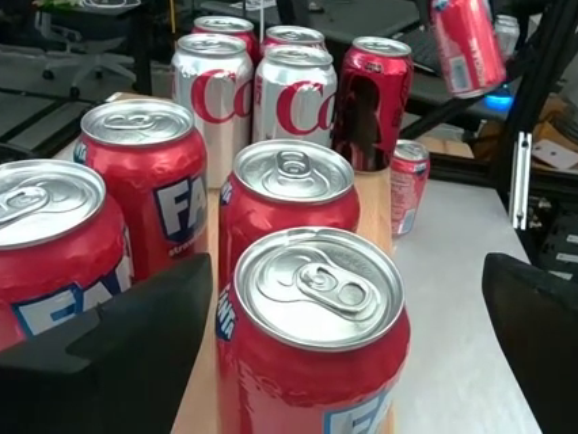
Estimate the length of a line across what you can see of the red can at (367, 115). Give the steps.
Physical size ≈ 12.5 cm
Opposite edges: (357, 170), (383, 38)
Apparent size = √((383 - 357)² + (170 - 38)²) = 135 px
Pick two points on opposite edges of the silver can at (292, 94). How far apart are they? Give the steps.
Physical size ≈ 6.0 cm
Opposite edges: (255, 92), (333, 98)
Apparent size = √((333 - 255)² + (98 - 92)²) = 78 px
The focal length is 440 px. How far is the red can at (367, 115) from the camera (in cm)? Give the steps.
Depth = focal length × physical size / apparent size = 440 × 12.5 / 135 = 40.7 cm
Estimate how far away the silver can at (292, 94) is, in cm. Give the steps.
Depth = focal length × physical size / apparent size = 440 × 6.0 / 78 = 33.8 cm
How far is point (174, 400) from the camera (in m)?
0.09
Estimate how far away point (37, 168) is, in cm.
17.1
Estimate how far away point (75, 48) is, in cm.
346.4
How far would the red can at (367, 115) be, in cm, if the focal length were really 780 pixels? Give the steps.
Depth = focal length × physical size / apparent size = 780 × 12.5 / 135 = 72.2 cm
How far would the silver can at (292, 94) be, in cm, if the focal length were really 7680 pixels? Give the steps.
Depth = focal length × physical size / apparent size = 7680 × 6.0 / 78 = 590.8 cm
